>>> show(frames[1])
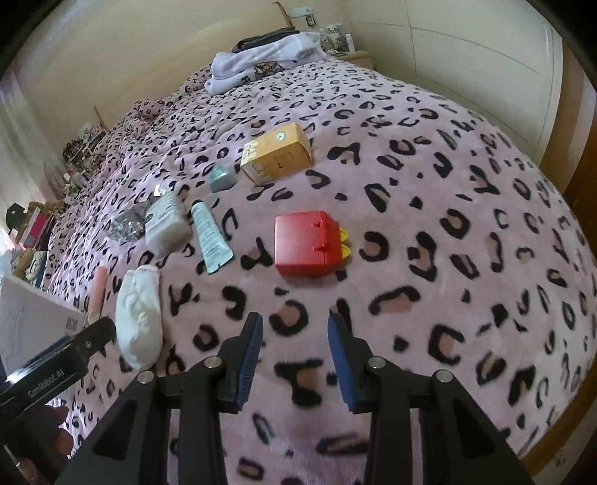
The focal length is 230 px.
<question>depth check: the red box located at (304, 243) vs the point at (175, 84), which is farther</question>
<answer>the point at (175, 84)</answer>
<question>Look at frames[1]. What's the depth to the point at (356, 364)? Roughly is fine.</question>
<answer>7 centimetres</answer>
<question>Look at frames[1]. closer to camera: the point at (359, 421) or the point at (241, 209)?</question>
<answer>the point at (359, 421)</answer>
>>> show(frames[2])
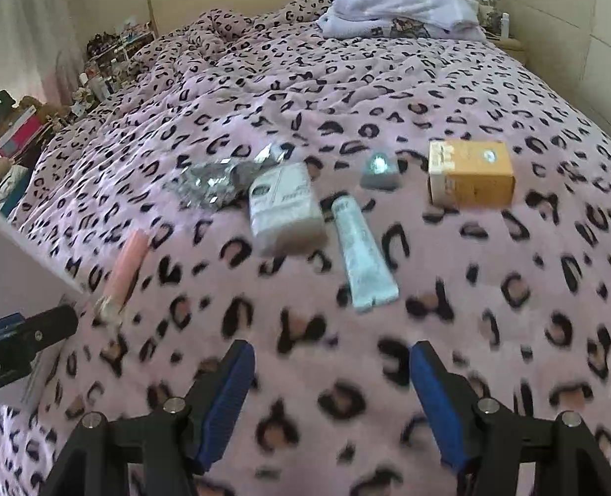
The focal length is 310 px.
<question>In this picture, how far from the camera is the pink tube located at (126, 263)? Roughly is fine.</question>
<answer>29 centimetres</answer>
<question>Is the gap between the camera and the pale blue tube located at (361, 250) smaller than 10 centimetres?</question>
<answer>no</answer>
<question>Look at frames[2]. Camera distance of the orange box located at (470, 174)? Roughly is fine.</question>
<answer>23 centimetres</answer>
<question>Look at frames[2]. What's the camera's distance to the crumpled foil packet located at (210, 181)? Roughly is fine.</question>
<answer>31 centimetres</answer>
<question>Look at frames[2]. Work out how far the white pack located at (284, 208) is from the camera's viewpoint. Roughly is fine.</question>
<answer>26 centimetres</answer>
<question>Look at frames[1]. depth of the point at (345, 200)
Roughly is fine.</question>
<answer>24 centimetres</answer>
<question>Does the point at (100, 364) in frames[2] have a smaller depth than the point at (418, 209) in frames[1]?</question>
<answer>no</answer>
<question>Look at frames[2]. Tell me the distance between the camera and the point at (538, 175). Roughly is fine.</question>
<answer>26 centimetres</answer>
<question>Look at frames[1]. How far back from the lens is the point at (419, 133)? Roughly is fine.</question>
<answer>25 centimetres</answer>
